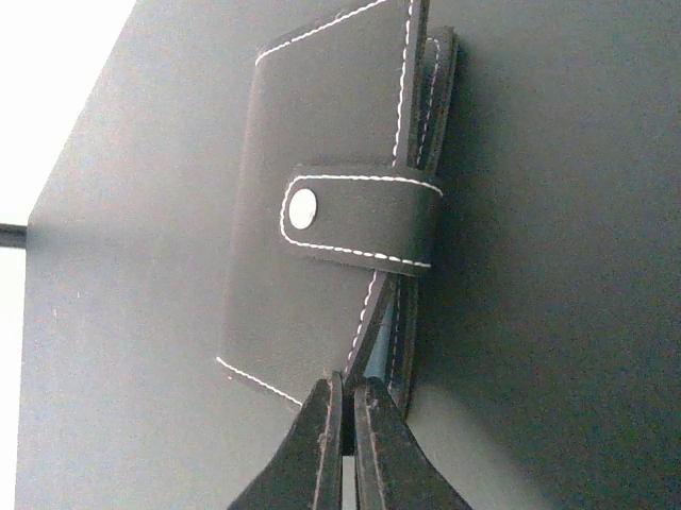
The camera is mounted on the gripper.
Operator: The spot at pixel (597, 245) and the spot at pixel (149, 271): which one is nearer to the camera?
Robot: The spot at pixel (597, 245).
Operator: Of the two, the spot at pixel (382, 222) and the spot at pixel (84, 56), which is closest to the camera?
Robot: The spot at pixel (382, 222).
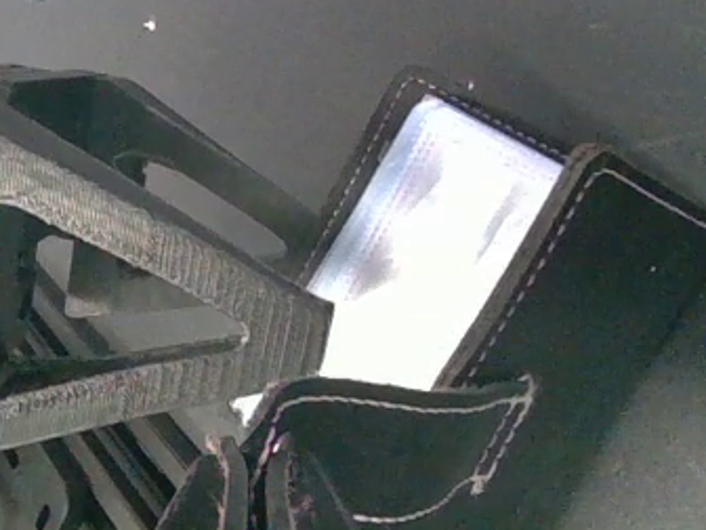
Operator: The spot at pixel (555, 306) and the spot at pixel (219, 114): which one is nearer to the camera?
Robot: The spot at pixel (555, 306).
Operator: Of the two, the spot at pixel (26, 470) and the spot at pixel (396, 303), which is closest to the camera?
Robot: The spot at pixel (396, 303).
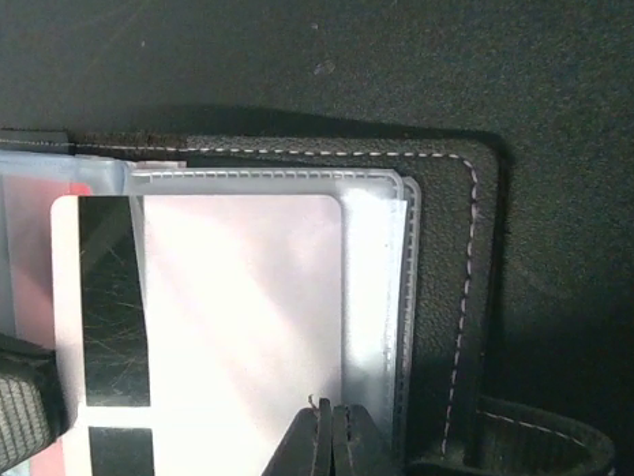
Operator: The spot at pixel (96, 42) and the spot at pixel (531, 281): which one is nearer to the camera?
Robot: The spot at pixel (531, 281).
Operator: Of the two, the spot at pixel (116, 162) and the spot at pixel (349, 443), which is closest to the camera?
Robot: The spot at pixel (349, 443).
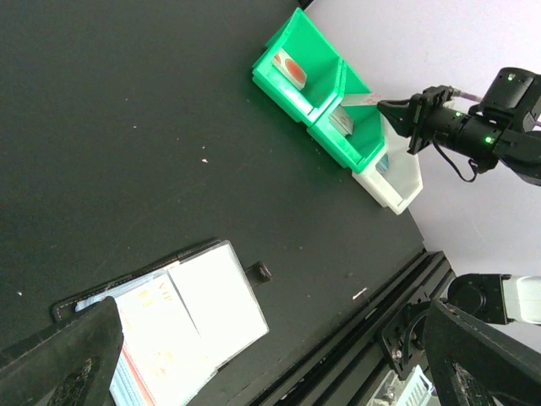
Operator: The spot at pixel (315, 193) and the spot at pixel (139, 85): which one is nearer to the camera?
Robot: The spot at pixel (139, 85).
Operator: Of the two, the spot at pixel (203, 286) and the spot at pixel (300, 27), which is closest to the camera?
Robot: The spot at pixel (203, 286).
